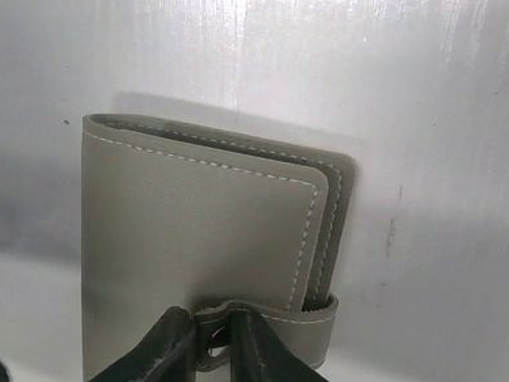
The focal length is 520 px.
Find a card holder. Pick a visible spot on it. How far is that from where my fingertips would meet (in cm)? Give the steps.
Where the fingertips would meet: at (214, 322), depth ≈ 14.9 cm
Card holder: at (204, 219), depth ≈ 14.8 cm
Forward = object depth − fingertip depth = 14.8 − 14.9 = -0.1 cm
Right of the fingertips ≈ -0.3 cm
Down from the fingertips ≈ -3.0 cm
Distance = √(forward² + right² + down²) = √((-0.1)² + (-0.3)² + (-3.0)²) = 3.0 cm
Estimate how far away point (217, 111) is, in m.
0.15
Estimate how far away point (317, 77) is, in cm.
13.7
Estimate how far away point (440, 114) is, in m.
0.13
